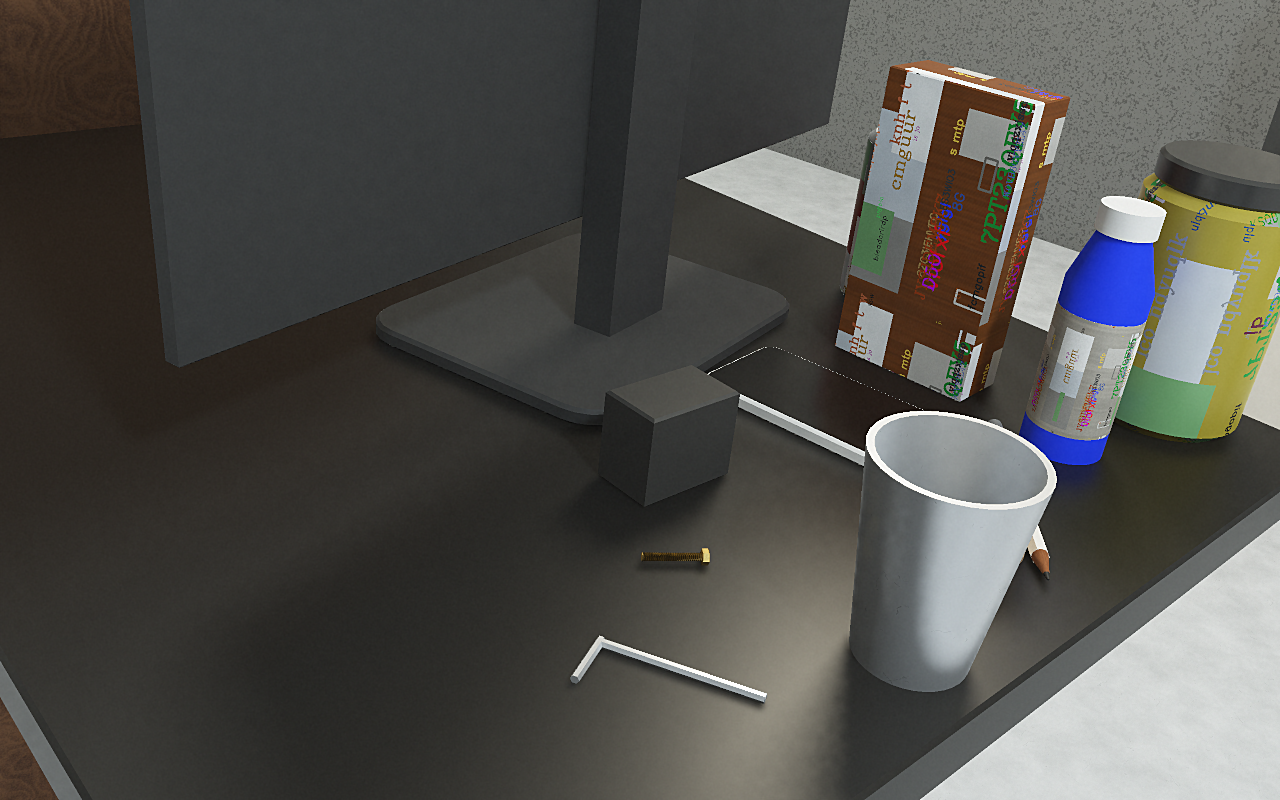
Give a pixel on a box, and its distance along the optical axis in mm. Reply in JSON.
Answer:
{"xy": [948, 223], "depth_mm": 633}

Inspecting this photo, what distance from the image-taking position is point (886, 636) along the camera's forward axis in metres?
0.435

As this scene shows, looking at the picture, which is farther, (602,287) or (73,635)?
(602,287)

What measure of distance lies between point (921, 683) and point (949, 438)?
0.305ft

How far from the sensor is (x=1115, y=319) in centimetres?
57.1

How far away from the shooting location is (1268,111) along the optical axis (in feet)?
8.718

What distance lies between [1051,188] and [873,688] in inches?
112.67

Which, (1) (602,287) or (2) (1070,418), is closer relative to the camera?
(2) (1070,418)

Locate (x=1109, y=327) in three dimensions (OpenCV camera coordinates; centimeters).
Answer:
(22.8, -3.5, 57.3)

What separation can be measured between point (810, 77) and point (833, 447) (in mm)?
349

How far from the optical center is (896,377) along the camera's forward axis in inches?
26.80

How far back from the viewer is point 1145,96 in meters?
2.827

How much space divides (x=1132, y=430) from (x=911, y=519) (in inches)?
12.06

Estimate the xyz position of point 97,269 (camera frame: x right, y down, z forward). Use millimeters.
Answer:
(-324, -78, 703)

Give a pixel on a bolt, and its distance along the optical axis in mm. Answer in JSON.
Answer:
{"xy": [678, 556], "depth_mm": 496}

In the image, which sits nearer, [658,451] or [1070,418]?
[658,451]

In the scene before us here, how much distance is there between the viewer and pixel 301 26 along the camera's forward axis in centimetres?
44.6

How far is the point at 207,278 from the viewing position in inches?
17.70

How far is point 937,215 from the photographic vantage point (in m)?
0.636
